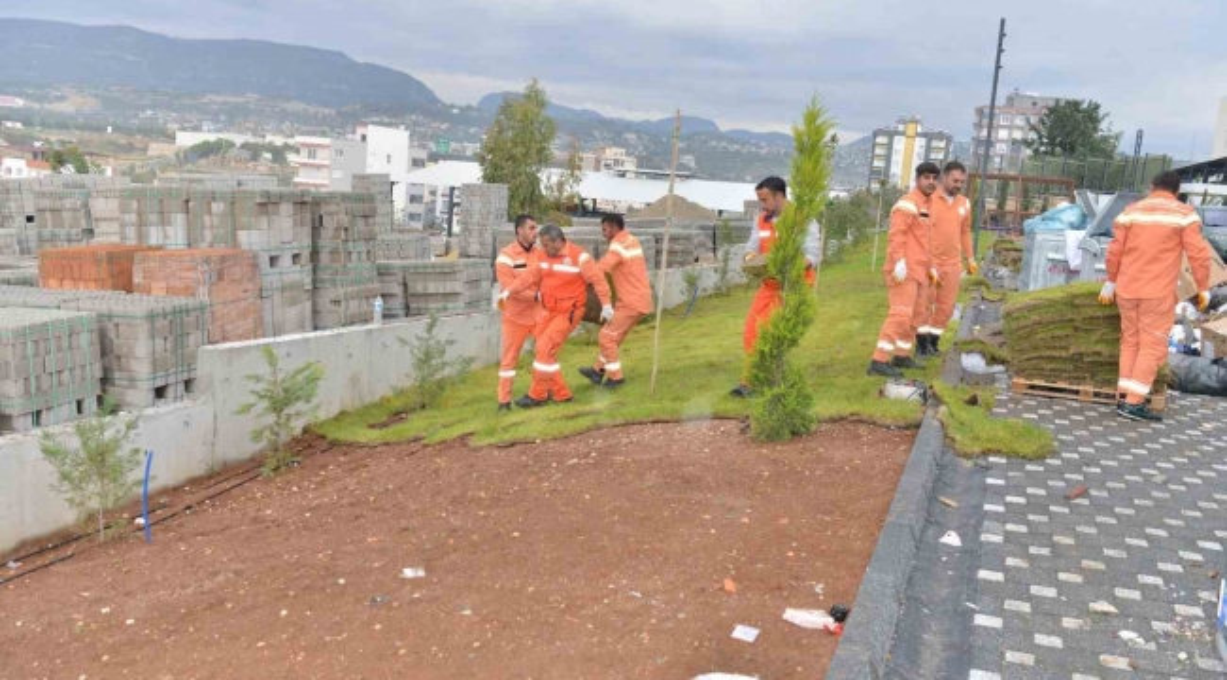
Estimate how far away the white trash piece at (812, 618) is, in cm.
400.4
